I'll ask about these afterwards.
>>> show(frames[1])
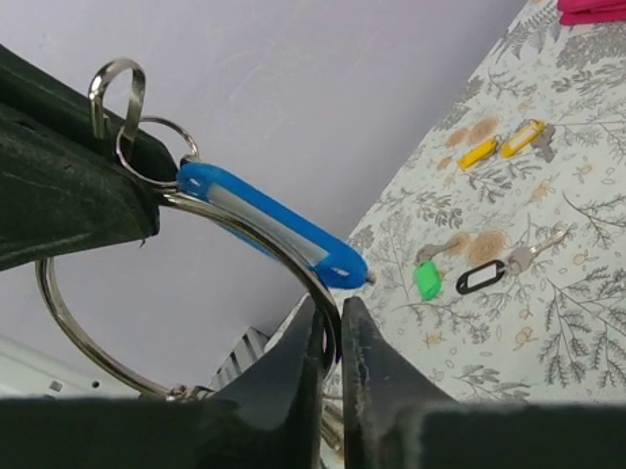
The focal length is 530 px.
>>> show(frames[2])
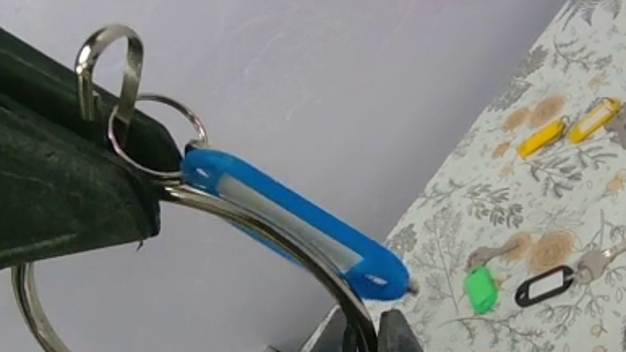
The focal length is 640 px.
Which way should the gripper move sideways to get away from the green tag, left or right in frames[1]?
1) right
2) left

2

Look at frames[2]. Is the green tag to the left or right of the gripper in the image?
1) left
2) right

2

